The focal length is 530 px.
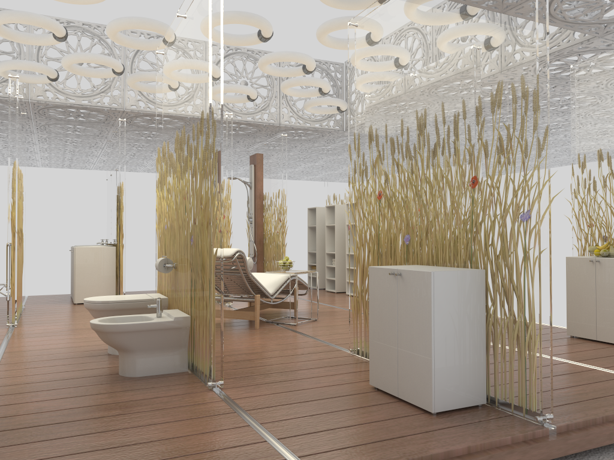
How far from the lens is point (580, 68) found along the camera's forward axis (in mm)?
5135

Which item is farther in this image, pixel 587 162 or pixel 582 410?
pixel 587 162

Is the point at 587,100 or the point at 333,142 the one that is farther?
the point at 333,142

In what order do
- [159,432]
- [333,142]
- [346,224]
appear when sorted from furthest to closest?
[333,142]
[346,224]
[159,432]

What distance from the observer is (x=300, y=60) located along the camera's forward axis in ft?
20.6

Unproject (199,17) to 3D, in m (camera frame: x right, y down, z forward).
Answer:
(-0.69, -1.36, 3.40)

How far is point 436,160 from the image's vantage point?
321cm

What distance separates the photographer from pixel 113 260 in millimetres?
7595

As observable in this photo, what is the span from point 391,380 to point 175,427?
1.20m

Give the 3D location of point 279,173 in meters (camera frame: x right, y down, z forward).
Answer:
(-0.46, -0.93, 8.69)

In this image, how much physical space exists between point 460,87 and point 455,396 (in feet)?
5.57

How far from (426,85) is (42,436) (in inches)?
111

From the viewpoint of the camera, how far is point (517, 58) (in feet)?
8.72

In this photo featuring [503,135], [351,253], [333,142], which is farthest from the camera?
[333,142]

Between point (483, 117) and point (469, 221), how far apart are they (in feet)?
1.88

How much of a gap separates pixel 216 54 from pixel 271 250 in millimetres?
5838

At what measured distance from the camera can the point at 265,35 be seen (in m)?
5.47

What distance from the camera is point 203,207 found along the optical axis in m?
3.28

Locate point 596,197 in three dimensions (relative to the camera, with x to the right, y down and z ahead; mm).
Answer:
(2711, -300, 4973)

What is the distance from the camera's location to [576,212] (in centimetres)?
516

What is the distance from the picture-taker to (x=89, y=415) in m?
2.70

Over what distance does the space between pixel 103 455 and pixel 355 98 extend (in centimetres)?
296

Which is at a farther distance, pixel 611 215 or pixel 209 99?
pixel 611 215
